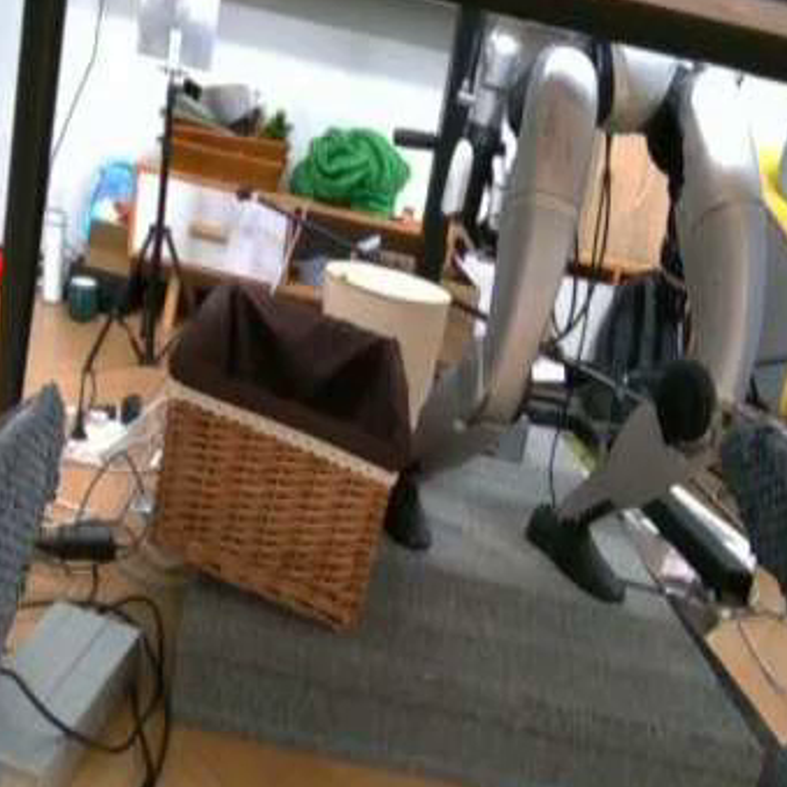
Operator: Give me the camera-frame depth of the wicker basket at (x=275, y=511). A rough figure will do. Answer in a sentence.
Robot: The wicker basket at (x=275, y=511) sits about 0.97 metres away.
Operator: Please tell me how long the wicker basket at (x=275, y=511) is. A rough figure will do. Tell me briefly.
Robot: Approximately 0.29 metres.
